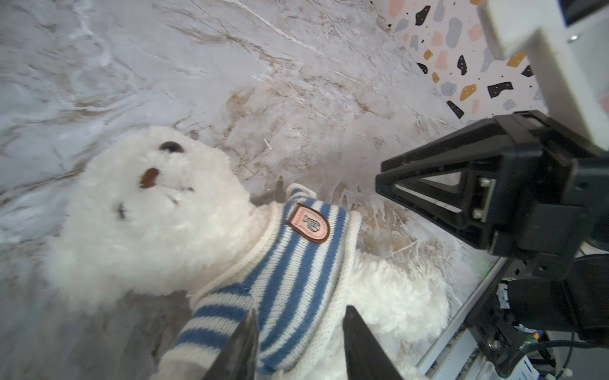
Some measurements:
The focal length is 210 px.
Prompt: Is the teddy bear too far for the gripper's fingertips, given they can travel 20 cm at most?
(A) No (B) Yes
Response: A

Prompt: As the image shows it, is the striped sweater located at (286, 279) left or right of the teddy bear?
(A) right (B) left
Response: A

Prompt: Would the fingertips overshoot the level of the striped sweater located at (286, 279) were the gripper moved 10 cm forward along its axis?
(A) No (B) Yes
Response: B

